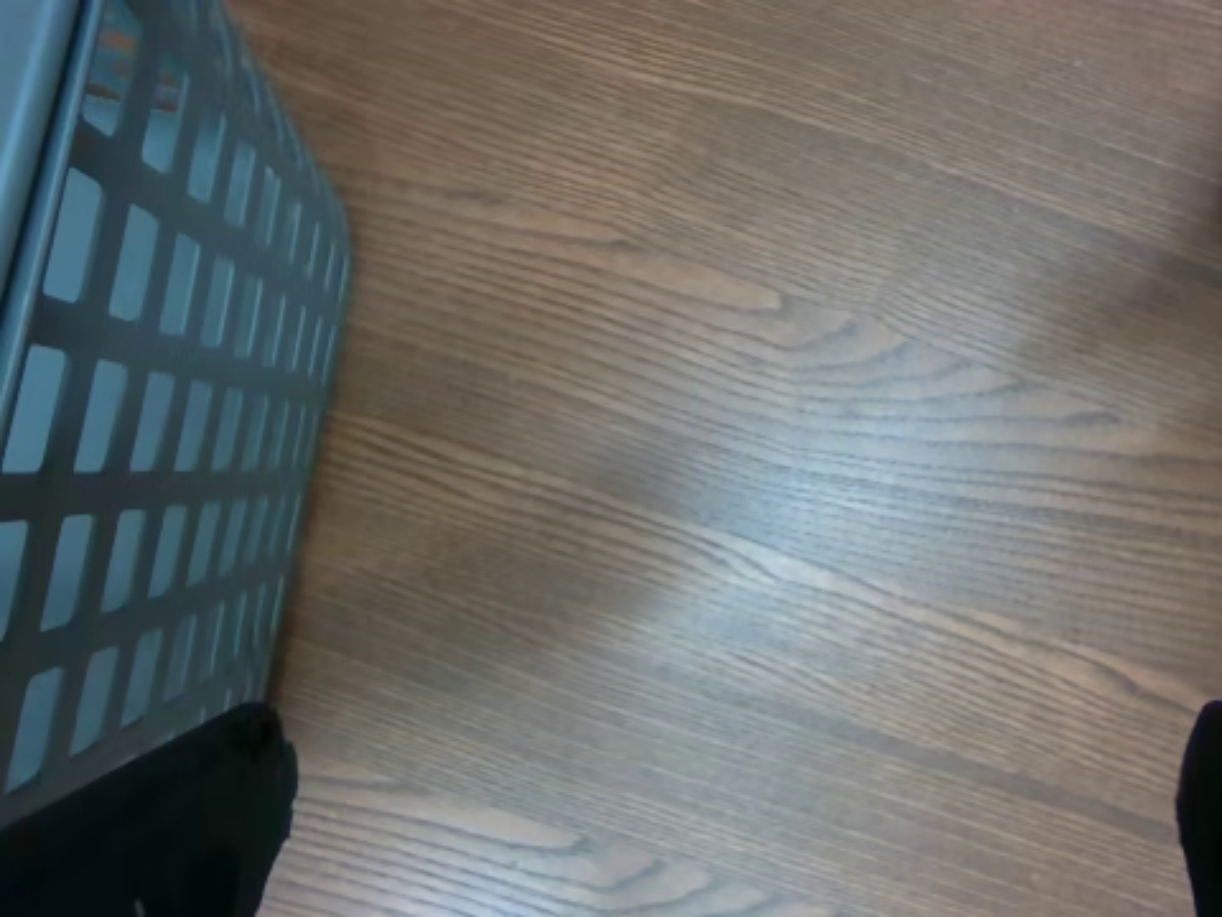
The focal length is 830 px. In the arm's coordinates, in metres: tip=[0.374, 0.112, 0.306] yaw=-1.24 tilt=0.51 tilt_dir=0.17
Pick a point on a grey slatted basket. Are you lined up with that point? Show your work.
Grey slatted basket: at (113, 220)
Going straight down, the gripper lands at: (637, 559)
Gap right in the picture ≈ -0.114 m
Gap up in the picture ≈ 0.086 m
Picture right, in the arm's axes = (cos(yaw), sin(yaw)) = (cos(-1.24), sin(-1.24)) = (0.325, -0.946)
Picture up, in the arm's axes = (-sin(yaw), cos(yaw)) = (0.946, 0.325)
Move = gap right × picture right + gap up × picture up = -0.114 × (0.325, -0.946) + 0.086 × (0.946, 0.325) = (0.044, 0.136) m
Goal = tip + move = (0.374, 0.112) + (0.044, 0.136) = (0.418, 0.248) m
Distance to move = √(0.044² + 0.136²) = 0.143 m
Lined up (within 0.02 m)? 0.143 ≥ 0.02, so no
